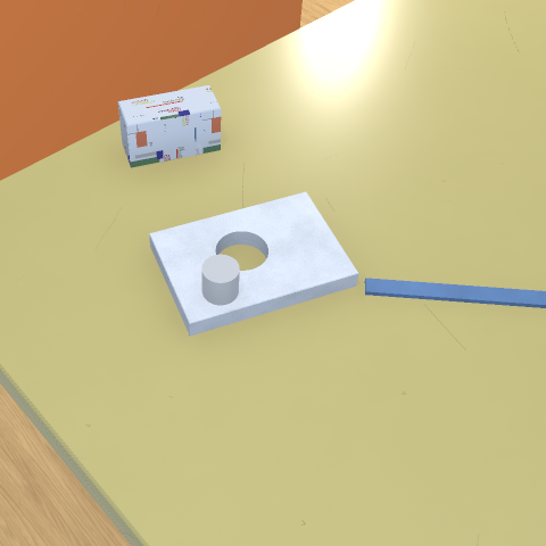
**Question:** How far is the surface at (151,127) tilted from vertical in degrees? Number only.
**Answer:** 1

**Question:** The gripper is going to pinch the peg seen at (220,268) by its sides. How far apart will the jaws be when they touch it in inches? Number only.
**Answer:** 1

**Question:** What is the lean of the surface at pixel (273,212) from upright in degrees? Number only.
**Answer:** 90

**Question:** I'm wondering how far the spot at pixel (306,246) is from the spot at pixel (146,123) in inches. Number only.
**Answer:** 6

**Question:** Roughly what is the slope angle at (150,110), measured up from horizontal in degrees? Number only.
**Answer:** 0

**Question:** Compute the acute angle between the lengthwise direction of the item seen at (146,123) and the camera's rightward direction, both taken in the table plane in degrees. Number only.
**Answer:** 19

